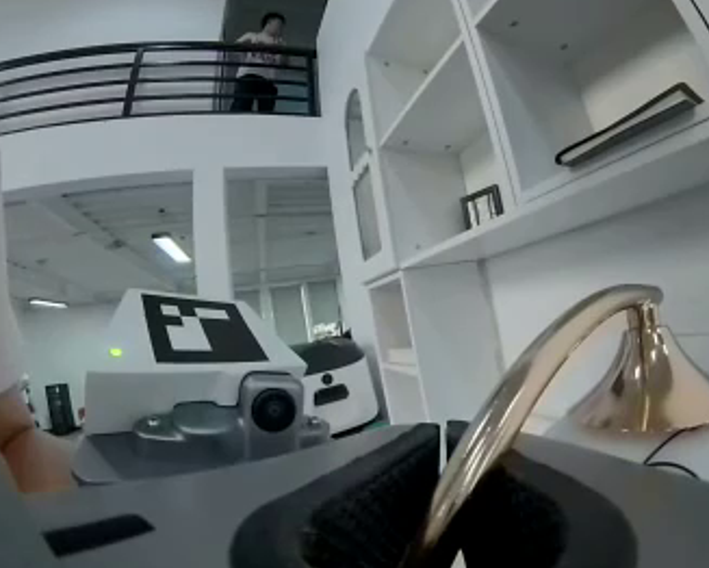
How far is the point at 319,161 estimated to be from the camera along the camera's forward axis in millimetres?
2547

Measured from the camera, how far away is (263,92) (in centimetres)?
289.3

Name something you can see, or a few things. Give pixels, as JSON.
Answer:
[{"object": "gold cap", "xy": [649, 373]}, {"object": "curved gold stem", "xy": [506, 406]}]

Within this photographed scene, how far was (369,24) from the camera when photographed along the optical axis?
1469 mm

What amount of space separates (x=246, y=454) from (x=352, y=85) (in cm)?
207.0

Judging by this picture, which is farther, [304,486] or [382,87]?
[382,87]

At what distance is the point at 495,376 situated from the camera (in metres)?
0.805

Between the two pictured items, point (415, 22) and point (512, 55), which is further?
point (415, 22)

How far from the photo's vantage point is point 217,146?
2.356 metres

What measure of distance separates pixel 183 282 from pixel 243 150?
3083mm

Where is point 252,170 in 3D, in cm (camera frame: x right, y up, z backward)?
(-79.1, 83.7, -244.1)

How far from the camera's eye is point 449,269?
31.87 inches

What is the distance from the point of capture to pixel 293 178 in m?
2.683

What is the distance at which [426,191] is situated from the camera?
823 mm

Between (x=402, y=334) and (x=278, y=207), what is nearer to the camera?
(x=402, y=334)

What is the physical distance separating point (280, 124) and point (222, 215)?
2.838 feet

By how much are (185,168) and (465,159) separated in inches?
84.86

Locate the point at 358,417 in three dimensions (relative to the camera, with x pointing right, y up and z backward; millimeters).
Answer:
(3, -640, -1552)
